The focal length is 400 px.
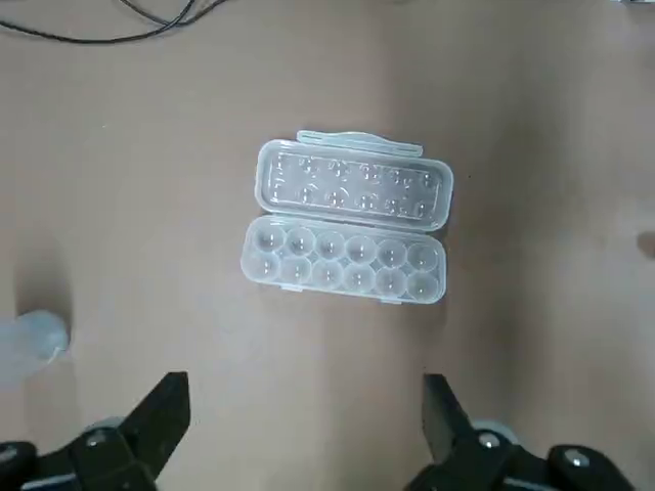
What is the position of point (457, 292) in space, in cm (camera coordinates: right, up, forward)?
(21.0, -6.7, 64.6)

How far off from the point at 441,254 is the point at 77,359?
0.628m

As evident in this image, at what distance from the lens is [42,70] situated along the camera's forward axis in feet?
2.002

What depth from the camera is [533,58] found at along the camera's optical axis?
0.609 meters

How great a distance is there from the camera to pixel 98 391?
66.9 centimetres

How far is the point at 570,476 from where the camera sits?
0.085 meters

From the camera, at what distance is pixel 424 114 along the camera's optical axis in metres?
0.619

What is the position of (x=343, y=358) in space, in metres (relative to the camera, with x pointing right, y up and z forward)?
(0.023, -0.178, 0.658)

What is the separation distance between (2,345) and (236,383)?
331 millimetres

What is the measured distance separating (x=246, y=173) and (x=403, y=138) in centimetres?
25.4

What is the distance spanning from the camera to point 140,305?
0.653 metres

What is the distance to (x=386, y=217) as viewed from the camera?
0.636 m

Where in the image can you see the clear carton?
(349, 219)

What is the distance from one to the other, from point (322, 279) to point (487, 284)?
27.1 cm

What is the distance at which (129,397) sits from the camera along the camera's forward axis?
669 millimetres

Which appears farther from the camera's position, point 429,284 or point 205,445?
point 205,445

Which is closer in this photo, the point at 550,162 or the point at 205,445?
the point at 550,162
